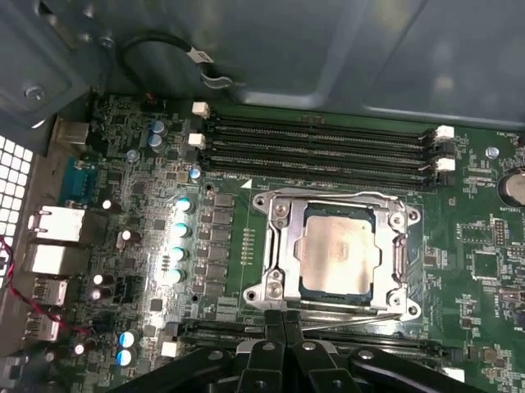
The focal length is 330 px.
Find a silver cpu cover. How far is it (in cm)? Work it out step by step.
Position in the image: (332, 254)
Edge pixels: (265, 251), (407, 258)
Span in pixels = sqrt((407 - 265)^2 + (258 - 251)^2) = 142 px
Real span: about 8.3 cm
Distance from the camera = focal length * real span / span in pixels = 330 * 8.3 / 142 = 19.3 cm
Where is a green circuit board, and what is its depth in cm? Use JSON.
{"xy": [465, 245], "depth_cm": 19.7}
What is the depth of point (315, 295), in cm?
18.6
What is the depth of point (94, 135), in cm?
18.8
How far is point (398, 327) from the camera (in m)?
0.185
